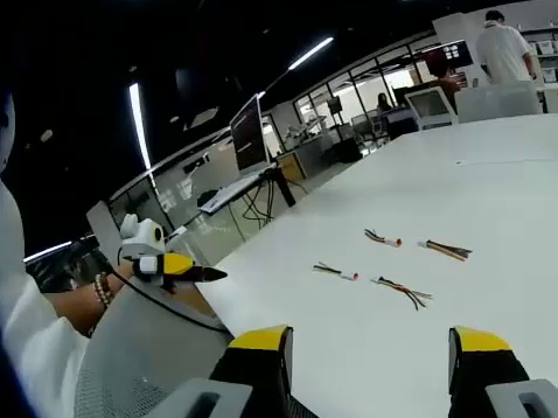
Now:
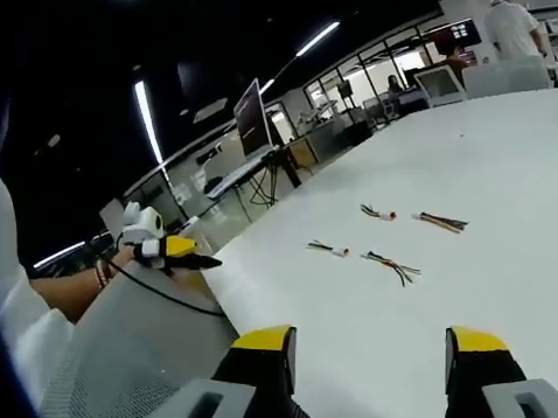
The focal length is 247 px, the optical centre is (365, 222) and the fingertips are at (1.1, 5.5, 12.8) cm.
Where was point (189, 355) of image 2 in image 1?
[193, 368]
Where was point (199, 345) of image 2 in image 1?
[202, 358]
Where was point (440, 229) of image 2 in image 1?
[446, 256]
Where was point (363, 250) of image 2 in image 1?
[373, 275]
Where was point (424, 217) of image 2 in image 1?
[430, 244]
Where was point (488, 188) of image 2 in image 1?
[487, 217]
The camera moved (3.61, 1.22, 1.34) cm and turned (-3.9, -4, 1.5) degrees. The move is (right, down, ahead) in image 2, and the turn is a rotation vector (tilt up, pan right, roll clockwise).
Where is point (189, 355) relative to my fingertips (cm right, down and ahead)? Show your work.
In image 1: (193, 368)
Lens distortion: too large to triangulate
Estimated depth ≈ 19.3 cm
Right of the camera ≈ -19.6 cm
Down from the camera ≈ 14.8 cm
From the fingertips = (right, down, depth) − fingertips = (-19.6, 14.8, 19.3) − (1.1, 5.5, 12.8) = (-20.7, 9.3, 6.5) cm
Is that point where the fingertips would close? no
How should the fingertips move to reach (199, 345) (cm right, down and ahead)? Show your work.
In image 1: (202, 358)
Lens distortion: too large to triangulate
Estimated depth ≈ 22.5 cm
Right of the camera ≈ -20.4 cm
Down from the camera ≈ 15.0 cm
From the fingertips = (right, down, depth) − fingertips = (-20.4, 15.0, 22.5) − (1.1, 5.5, 12.8) = (-21.5, 9.5, 9.7) cm
Is that point where the fingertips would close? no
